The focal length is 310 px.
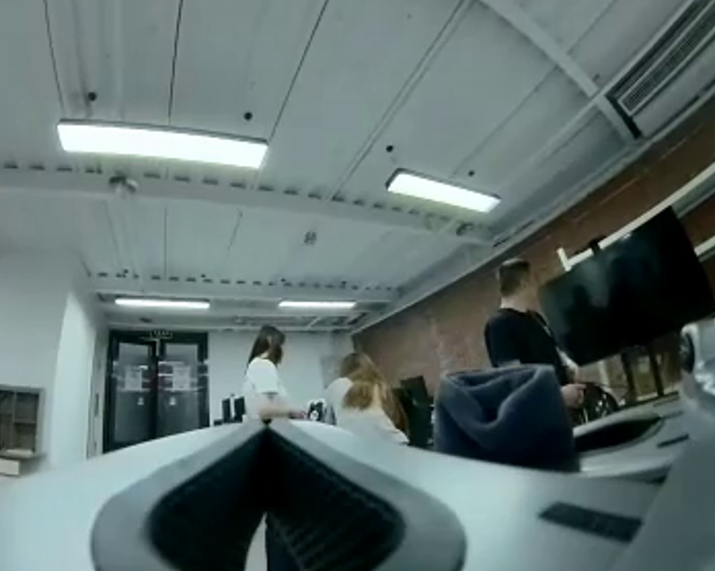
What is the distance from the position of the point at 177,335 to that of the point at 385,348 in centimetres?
371.4

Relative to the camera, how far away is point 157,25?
105.7 centimetres

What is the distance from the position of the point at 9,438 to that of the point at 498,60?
4.880m

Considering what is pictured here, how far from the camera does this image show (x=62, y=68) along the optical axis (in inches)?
38.51

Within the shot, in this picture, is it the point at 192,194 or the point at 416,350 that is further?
the point at 416,350

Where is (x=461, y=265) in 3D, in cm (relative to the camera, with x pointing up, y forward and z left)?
(26.7, 457.6, -148.9)

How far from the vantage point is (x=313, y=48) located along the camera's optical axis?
1.502 meters

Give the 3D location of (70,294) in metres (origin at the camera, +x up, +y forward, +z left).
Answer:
(-0.146, 2.344, 2.953)

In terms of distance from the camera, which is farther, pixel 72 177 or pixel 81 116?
pixel 72 177

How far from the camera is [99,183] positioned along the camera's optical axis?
5.590 ft

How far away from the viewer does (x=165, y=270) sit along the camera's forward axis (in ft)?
11.105

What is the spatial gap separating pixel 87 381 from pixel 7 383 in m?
1.312

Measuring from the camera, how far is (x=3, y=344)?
5.504ft

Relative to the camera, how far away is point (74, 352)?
2.480 m

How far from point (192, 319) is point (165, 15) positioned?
4.402m

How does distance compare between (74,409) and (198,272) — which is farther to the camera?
(198,272)

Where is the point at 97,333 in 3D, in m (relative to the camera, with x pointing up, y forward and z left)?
(-0.816, 3.566, 3.828)

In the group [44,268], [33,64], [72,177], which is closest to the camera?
[33,64]

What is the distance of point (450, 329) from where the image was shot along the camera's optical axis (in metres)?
4.710

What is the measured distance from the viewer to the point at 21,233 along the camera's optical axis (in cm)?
193.1

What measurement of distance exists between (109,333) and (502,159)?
587.2 cm

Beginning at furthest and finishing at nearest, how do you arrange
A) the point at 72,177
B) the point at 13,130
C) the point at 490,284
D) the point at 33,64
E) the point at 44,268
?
the point at 490,284
the point at 44,268
the point at 72,177
the point at 13,130
the point at 33,64

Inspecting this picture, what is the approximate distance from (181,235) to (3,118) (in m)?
1.974
